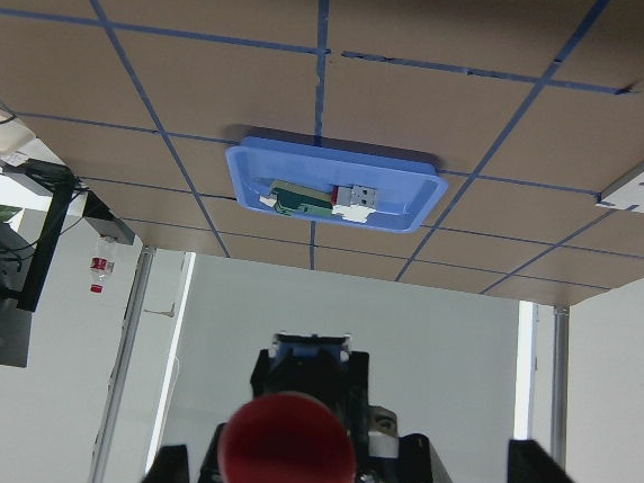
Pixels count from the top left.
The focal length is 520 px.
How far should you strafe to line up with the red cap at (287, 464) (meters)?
left 0.017
